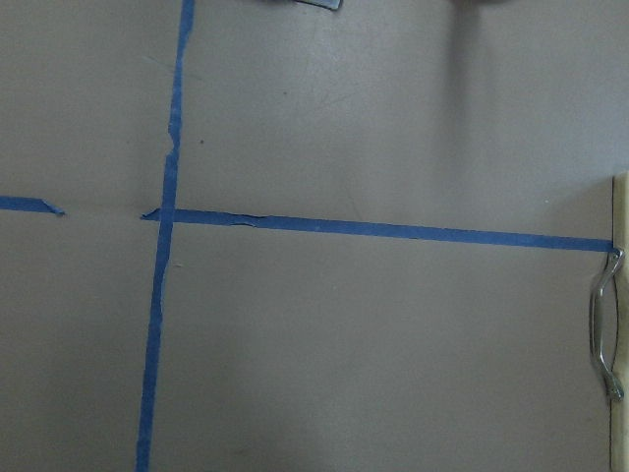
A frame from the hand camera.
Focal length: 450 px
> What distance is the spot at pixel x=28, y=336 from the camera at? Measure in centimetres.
About 32 centimetres from the camera.
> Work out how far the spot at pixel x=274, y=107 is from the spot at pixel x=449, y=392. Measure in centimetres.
Looks like 26 centimetres.
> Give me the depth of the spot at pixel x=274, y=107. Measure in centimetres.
Close to 35 centimetres.
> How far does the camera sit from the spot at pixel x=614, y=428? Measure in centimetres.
About 35 centimetres from the camera.
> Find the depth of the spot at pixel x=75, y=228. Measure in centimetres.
33 centimetres, roughly.
